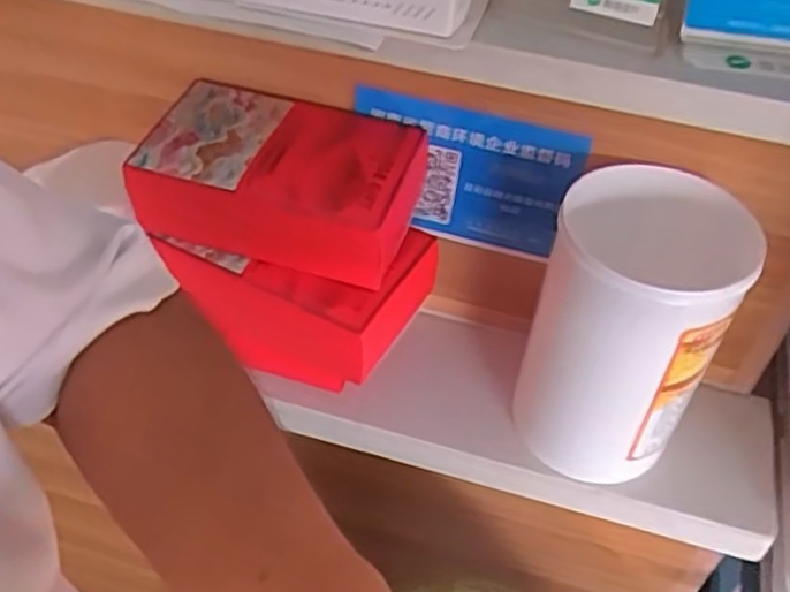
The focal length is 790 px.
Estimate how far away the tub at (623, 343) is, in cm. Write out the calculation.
Endpoints: (698, 175), (550, 469)
Physical size ≈ 24.4 cm
Apparent size = sqrt((698 - 550)^2 + (469 - 175)^2) = 329 px
Depth = focal length * physical size / apparent size = 790 * 24.4 / 329 = 58.6 cm
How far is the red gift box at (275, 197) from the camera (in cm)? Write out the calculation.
Endpoints: (130, 153), (409, 225)
Physical size ≈ 21.4 cm
Apparent size = sqrt((409 - 130)^2 + (225 - 153)^2) = 288 px
Depth = focal length * physical size / apparent size = 790 * 21.4 / 288 = 58.7 cm
